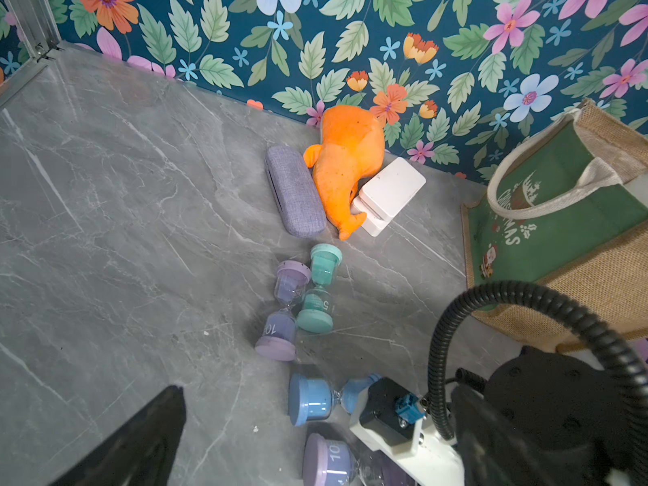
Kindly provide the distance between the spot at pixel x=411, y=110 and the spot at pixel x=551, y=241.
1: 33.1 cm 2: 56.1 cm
1

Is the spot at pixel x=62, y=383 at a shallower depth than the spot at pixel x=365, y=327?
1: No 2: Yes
2

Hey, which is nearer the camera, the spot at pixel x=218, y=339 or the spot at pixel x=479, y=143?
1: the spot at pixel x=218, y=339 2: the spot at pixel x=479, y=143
1

